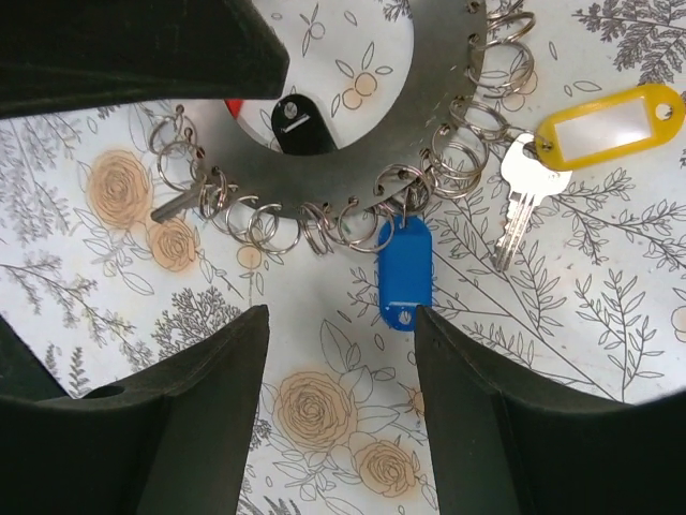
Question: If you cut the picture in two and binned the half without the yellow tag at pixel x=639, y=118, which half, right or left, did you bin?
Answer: left

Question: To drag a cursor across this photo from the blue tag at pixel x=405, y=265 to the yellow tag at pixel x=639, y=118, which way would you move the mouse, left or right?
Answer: right

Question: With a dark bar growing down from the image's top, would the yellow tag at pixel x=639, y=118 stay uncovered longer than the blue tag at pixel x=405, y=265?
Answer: no

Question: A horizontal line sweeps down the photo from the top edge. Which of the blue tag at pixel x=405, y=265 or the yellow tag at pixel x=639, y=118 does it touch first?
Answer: the yellow tag

